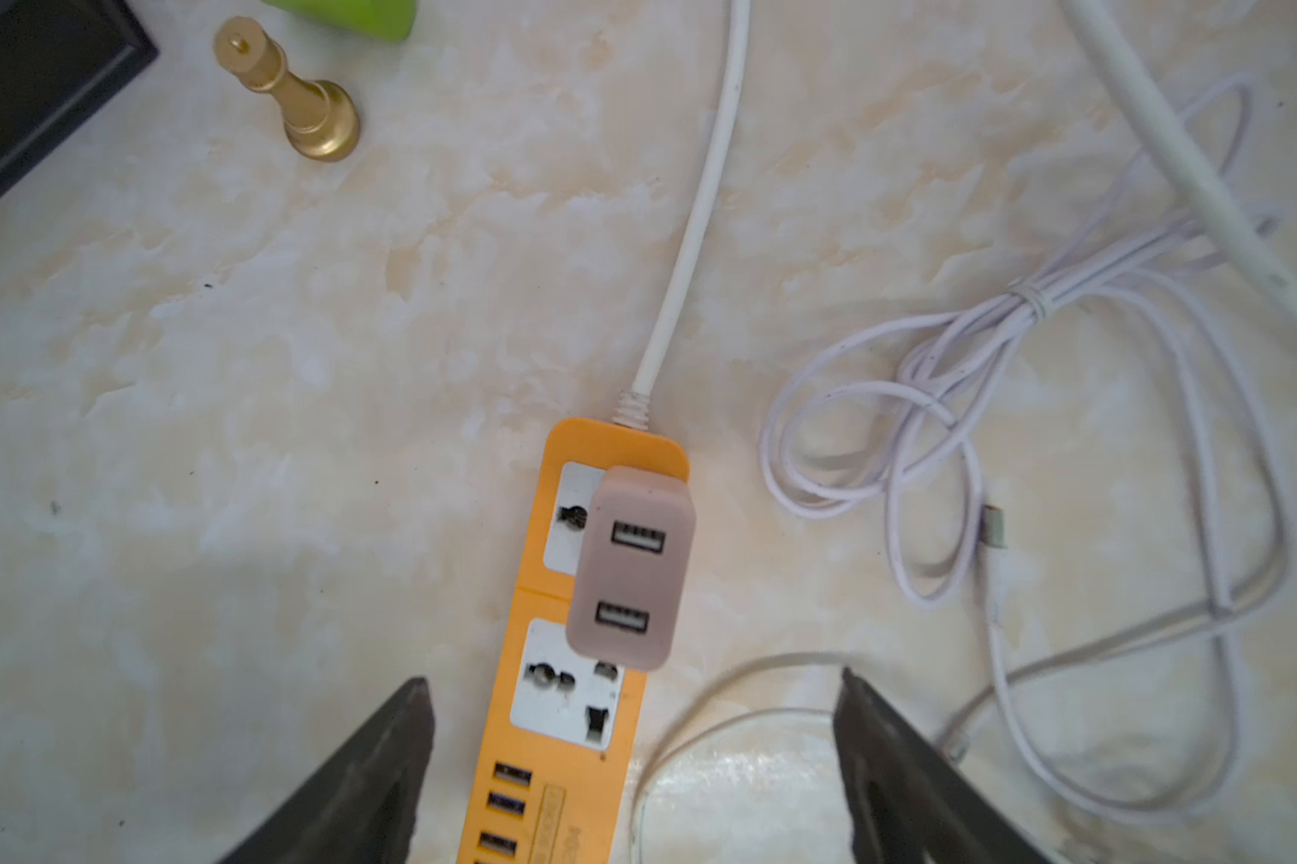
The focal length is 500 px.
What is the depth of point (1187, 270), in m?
0.183
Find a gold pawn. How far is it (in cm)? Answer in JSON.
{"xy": [319, 113], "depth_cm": 19.0}
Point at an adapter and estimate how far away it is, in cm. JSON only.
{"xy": [643, 510], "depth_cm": 11.8}
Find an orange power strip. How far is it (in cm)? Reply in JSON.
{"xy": [543, 811], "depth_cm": 16.0}
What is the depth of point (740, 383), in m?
0.192
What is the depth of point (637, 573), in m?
0.118
